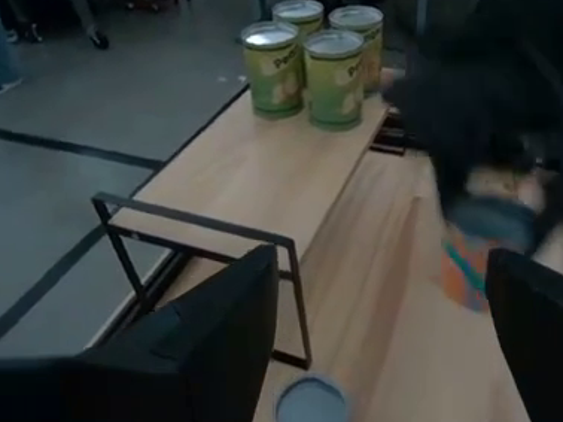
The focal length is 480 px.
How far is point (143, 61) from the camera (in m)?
3.203
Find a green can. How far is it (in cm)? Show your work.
Pixel: (271, 38)
Edge pixels: (269, 23), (280, 116)
Apparent size = √((280 - 269)² + (116 - 23)²) = 94 px
Actual size ≈ 11.2 cm
Distance from the camera = focal length · actual size / apparent size = 480 · 11.2 / 94 = 57.2 cm
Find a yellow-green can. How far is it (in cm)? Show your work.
Pixel: (297, 12)
Edge pixels: (274, 19), (322, 19)
Apparent size = 322 - 274 = 48 px
Actual size ≈ 6.1 cm
Distance from the camera = focal length · actual size / apparent size = 480 · 6.1 / 48 = 61.0 cm
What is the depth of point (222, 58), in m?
3.204
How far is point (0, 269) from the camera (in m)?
1.799
